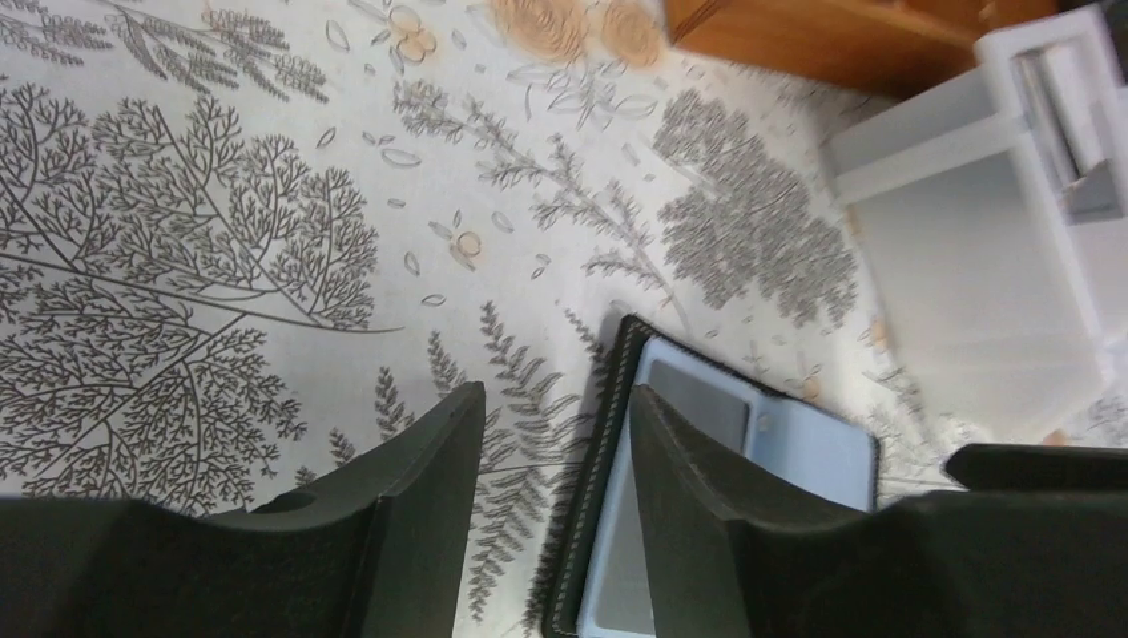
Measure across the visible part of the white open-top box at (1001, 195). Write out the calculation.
Actual span ≈ 14.3 cm
Edges: (959, 75), (1078, 412)
Span in the image = √((1078 - 959)² + (412 - 75)²) = 357 px
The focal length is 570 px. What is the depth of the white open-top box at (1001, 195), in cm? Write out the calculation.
Distance from the camera = focal length × actual span / span in the image = 570 × 14.3 / 357 = 22.8 cm
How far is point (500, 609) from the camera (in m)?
0.166
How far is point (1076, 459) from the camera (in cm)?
15.9
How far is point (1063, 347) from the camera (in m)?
0.223
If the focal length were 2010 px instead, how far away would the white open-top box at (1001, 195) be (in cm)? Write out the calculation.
Distance from the camera = focal length × actual span / span in the image = 2010 × 14.3 / 357 = 80.5 cm
